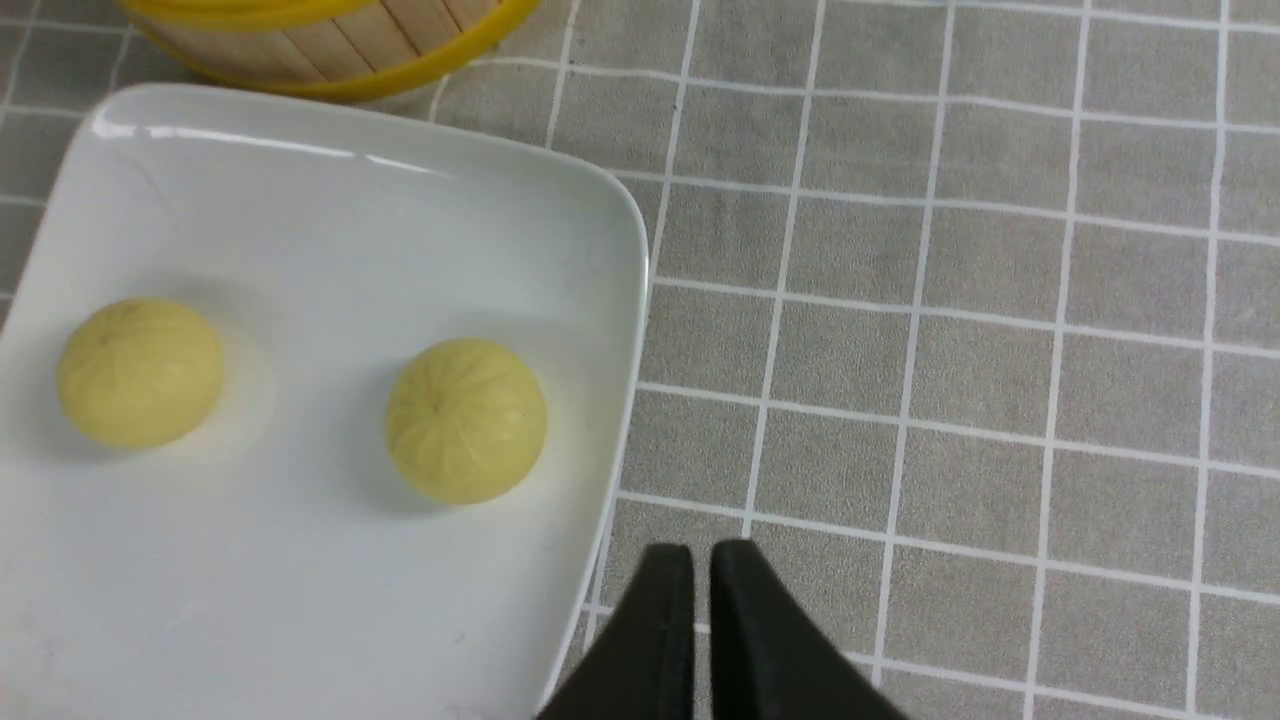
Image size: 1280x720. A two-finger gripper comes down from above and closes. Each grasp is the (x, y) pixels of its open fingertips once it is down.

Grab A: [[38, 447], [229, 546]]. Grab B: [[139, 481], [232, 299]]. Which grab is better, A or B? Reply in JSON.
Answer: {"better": "B", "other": "misses"}

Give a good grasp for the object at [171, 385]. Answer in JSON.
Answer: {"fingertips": [[126, 480], [208, 286]]}

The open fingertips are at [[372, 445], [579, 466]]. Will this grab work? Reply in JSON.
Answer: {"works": true}

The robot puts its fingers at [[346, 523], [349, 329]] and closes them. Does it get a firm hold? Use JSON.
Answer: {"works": false, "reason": "misses"}

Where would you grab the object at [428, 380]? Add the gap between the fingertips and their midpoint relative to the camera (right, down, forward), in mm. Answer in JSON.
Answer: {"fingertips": [[425, 528], [530, 331]], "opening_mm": 78, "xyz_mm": [-64, 18, 323]}

